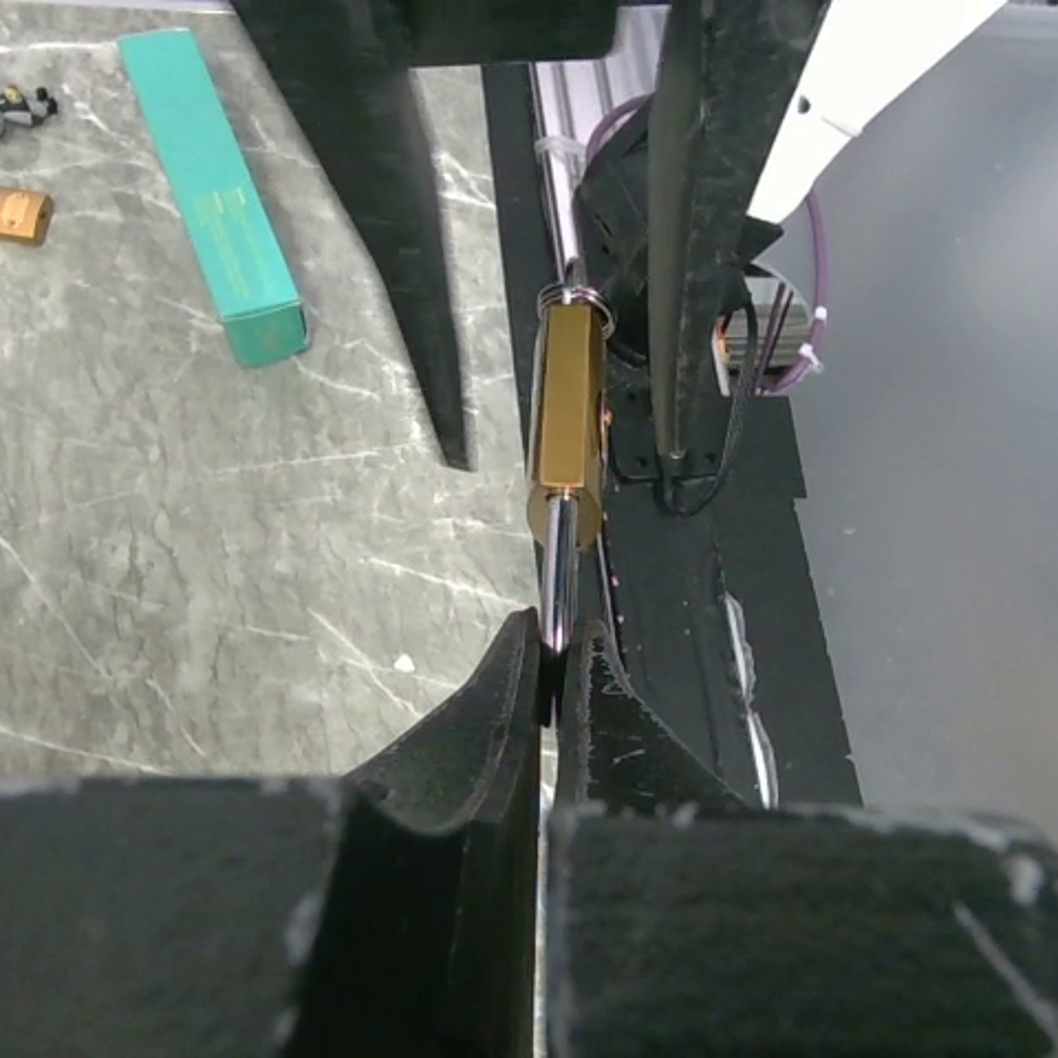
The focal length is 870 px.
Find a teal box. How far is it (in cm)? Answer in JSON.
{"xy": [219, 195], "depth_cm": 44.6}
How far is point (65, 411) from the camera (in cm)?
44.4
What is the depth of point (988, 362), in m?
0.559
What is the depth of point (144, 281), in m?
0.475
